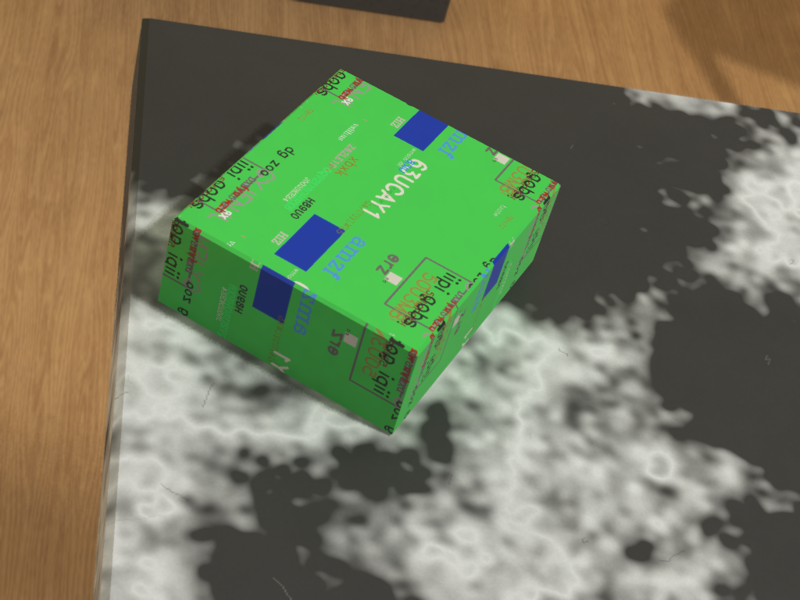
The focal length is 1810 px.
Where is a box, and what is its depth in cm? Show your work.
Position in the image: (357, 247)
Edges: (229, 168), (487, 316)
Size in the image = sqrt((487 - 229)^2 + (316 - 168)^2) = 297 px
Actual size: about 7.7 cm
Depth = focal length * actual size / size in the image = 1810 * 7.7 / 297 = 46.9 cm
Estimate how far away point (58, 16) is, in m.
2.041
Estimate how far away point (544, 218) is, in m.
0.482
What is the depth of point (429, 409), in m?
0.450
